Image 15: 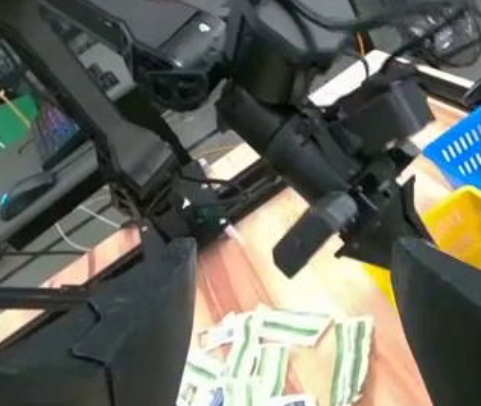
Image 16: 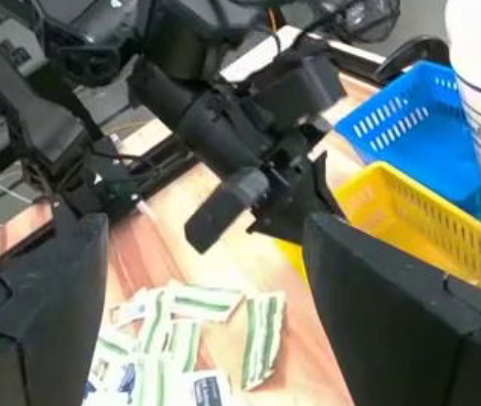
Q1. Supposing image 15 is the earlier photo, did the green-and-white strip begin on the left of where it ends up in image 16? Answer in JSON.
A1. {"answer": "no"}

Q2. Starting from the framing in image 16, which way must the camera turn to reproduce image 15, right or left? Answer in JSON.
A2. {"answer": "left"}

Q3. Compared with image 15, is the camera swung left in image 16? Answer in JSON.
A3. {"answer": "no"}

